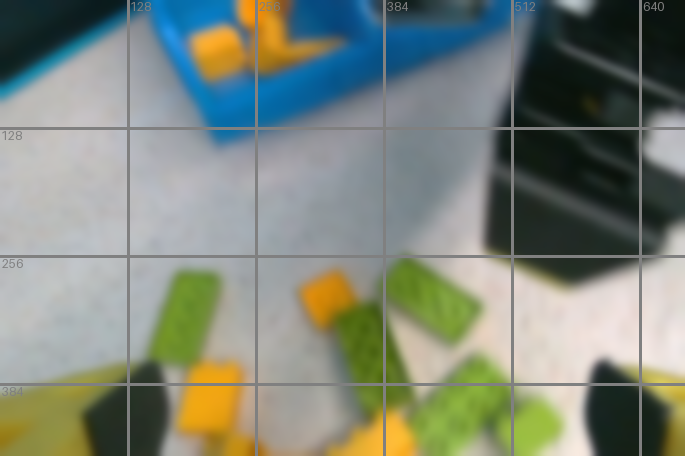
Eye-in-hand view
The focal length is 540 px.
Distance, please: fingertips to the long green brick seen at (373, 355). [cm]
23.2 cm.
